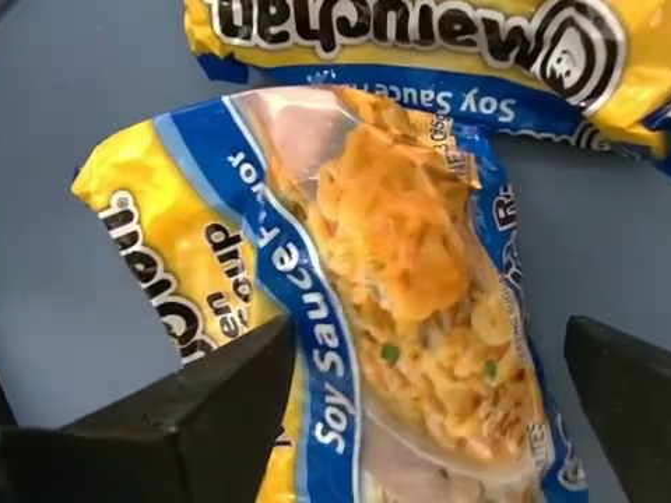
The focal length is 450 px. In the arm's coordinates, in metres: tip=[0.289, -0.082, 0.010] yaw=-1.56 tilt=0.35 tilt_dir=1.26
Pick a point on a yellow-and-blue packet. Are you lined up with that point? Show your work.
Yellow-and-blue packet: at (401, 292)
Spot straight below the gripper: (432, 334)
Error right in the image ≈ -0.002 m
Error up in the image ≈ 0.017 m
Image right, in the arm's axes = (cos(yaw), sin(yaw)) = (cos(-1.56), sin(-1.56)) = (0.011, -1.000)
Image up, in the arm's axes = (-sin(yaw), cos(yaw)) = (1.000, 0.011)
Move = error right × image right + error up × image up = -0.002 × (0.011, -1.000) + 0.017 × (1.000, 0.011) = (0.017, 0.002) m
New position = tip + move = (0.289, -0.082) + (0.017, 0.002) = (0.306, -0.080) m
Distance to move = √(0.017² + 0.002²) = 0.017 m
Lined up (within 0.02 m)? 0.017 < 0.02, so yes
